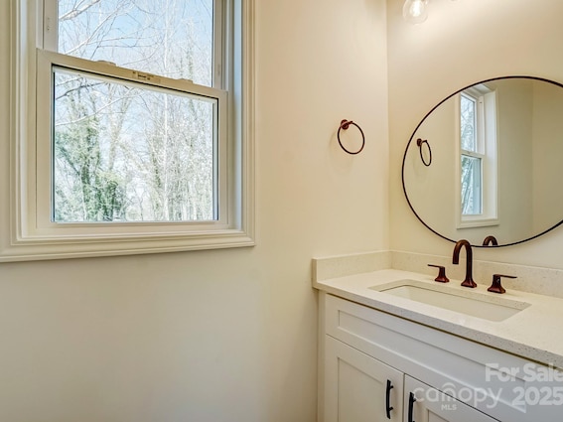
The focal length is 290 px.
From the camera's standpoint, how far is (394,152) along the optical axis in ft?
5.61

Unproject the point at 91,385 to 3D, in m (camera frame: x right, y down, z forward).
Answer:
(-0.61, 0.56, 0.90)

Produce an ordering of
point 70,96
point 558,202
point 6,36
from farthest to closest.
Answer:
1. point 558,202
2. point 70,96
3. point 6,36

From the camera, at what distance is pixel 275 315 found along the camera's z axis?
1.28 m

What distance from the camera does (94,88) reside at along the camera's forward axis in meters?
0.98

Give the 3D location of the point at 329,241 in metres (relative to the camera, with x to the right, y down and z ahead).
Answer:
(0.23, 0.15, 1.46)

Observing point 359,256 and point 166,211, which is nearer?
point 166,211

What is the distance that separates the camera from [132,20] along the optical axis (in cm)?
106

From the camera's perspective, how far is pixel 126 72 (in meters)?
1.02

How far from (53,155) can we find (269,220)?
80 centimetres

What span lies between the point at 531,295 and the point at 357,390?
31.0 inches

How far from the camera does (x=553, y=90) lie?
46.1 inches

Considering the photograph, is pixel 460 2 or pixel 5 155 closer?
pixel 5 155

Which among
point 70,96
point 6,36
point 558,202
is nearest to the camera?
point 6,36

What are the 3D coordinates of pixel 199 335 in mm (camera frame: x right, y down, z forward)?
(-315, 472, 1090)

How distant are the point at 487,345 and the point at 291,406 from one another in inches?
34.7

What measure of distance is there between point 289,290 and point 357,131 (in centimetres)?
91

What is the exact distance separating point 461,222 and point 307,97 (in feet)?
3.11

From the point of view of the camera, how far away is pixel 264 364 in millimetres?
1252

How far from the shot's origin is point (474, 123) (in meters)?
1.40

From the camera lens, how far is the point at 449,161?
1481mm

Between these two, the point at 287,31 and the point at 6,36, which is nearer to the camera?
the point at 6,36

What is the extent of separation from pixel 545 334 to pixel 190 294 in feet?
3.59
